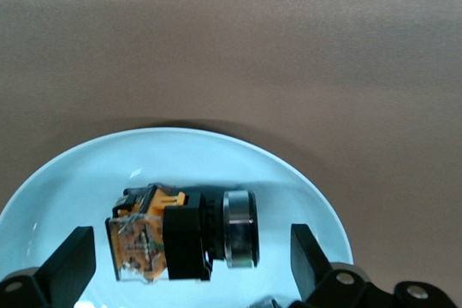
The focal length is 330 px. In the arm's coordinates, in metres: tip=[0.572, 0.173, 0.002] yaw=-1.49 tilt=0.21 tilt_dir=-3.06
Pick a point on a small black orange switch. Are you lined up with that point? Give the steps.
Small black orange switch: at (182, 233)
Going straight down, the gripper lands at: (194, 231)
Offset right in the image ≈ -0.004 m
Offset up in the image ≈ 0.011 m
Image right, in the arm's axes = (cos(yaw), sin(yaw)) = (cos(-1.49), sin(-1.49)) = (0.081, -0.997)
Image up, in the arm's axes = (-sin(yaw), cos(yaw)) = (0.997, 0.081)
Move = offset right * image right + offset up * image up = -0.004 * (0.081, -0.997) + 0.011 * (0.997, 0.081) = (0.011, 0.005) m
Target = tip + move = (0.572, 0.173) + (0.011, 0.005) = (0.583, 0.178) m
Distance to move = sqrt(0.011^2 + 0.005^2) = 0.012 m
Lined up (within 0.02 m)? 0.012 < 0.02, so yes
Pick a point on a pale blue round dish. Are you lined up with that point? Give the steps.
Pale blue round dish: at (33, 213)
Going straight down, the gripper lands at: (194, 231)
Offset right in the image ≈ -0.084 m
Offset up in the image ≈ 0.006 m
Image right, in the arm's axes = (cos(yaw), sin(yaw)) = (cos(-1.49), sin(-1.49)) = (0.081, -0.997)
Image up, in the arm's axes = (-sin(yaw), cos(yaw)) = (0.997, 0.081)
Move = offset right * image right + offset up * image up = -0.084 * (0.081, -0.997) + 0.006 * (0.997, 0.081) = (-0.001, 0.084) m
Target = tip + move = (0.572, 0.173) + (-0.001, 0.084) = (0.571, 0.257) m
Distance to move = sqrt((-0.001)^2 + 0.084^2) = 0.084 m
Lined up (within 0.02 m)? 0.084 >= 0.02, so no
